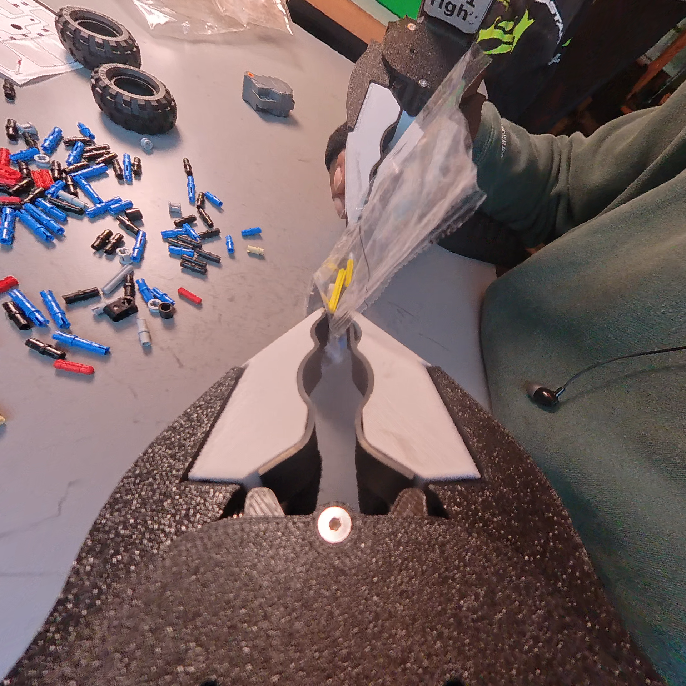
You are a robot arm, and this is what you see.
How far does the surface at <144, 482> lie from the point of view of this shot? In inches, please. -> 2.5 in.
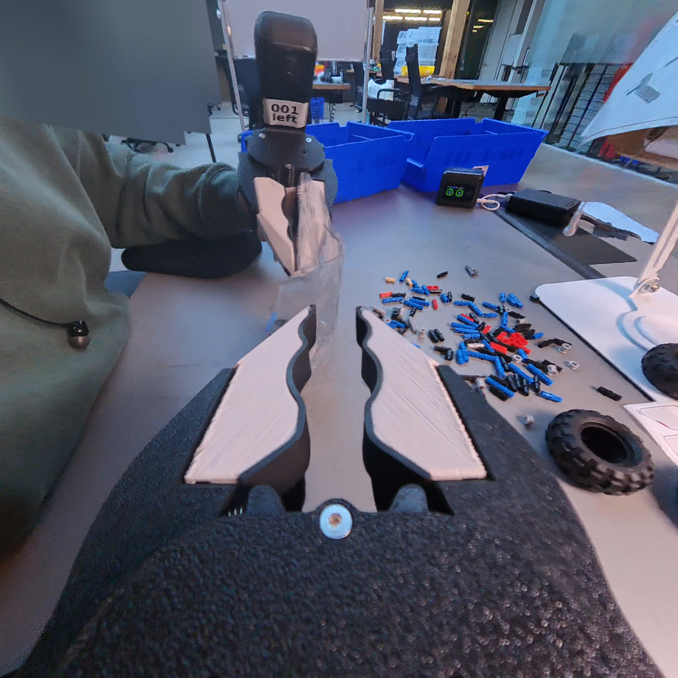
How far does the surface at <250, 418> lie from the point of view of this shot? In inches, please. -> 3.0 in.
